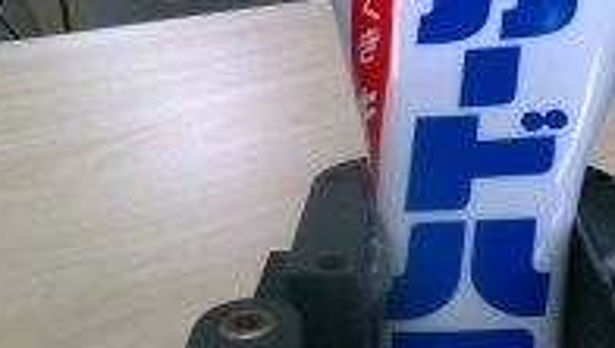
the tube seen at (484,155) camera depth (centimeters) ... 8.1
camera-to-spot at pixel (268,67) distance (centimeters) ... 36.9
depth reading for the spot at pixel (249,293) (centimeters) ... 25.6
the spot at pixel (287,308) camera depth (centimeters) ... 7.4
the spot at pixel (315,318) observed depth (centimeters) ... 7.6
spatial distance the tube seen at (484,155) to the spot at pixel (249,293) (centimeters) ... 18.6
